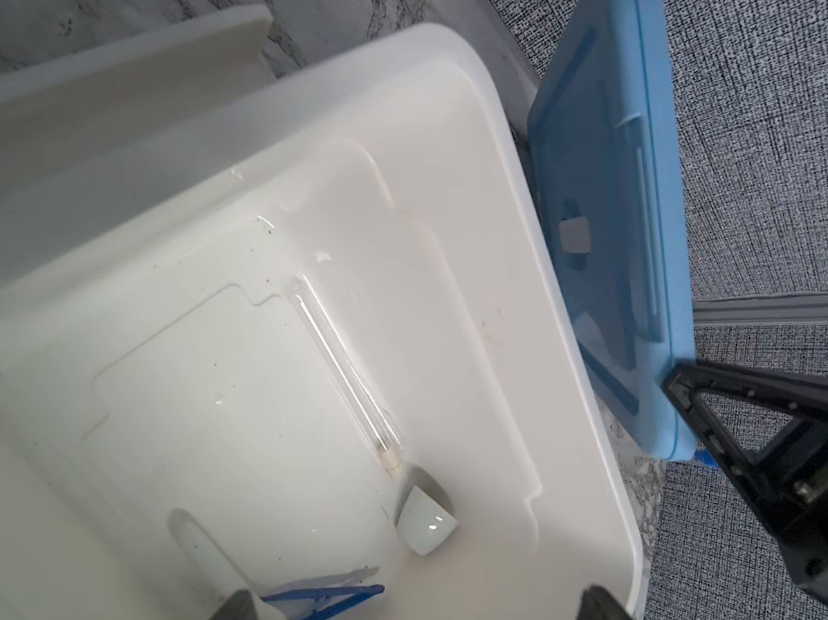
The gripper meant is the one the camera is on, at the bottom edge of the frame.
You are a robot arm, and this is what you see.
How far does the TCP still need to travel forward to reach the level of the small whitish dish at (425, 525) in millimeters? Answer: About 209 millimeters.
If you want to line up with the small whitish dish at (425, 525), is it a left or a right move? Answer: Hmm, right.
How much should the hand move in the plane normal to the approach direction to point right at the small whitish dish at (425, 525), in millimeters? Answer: You'd move 11 millimeters to the right and 192 millimeters down.
